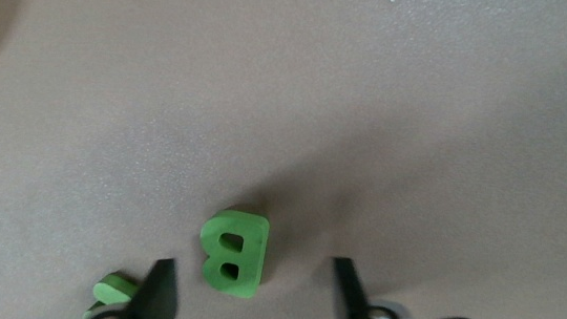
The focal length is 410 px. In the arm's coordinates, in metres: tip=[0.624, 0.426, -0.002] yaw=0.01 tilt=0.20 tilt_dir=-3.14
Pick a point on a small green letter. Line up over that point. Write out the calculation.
Small green letter: pixel (234, 236)
Going straight down, the gripper lands at: (254, 275)
Error right in the image ≈ -0.007 m
Error up in the image ≈ 0.017 m
Image right, in the arm's axes = (cos(yaw), sin(yaw)) = (cos(0.01), sin(0.01)) = (1.000, 0.010)
Image up, in the arm's axes = (-sin(yaw), cos(yaw)) = (-0.010, 1.000)
Move = error right · image right + error up · image up = -0.007 · (1.000, 0.010) + 0.017 · (-0.010, 1.000) = (-0.007, 0.017) m
Goal = tip + move = (0.624, 0.426) + (-0.007, 0.017) = (0.617, 0.443) m
Length of the move = √((-0.007)² + 0.017²) = 0.018 m
Already lined up (within 0.02 m)? 0.018 < 0.02, so yes
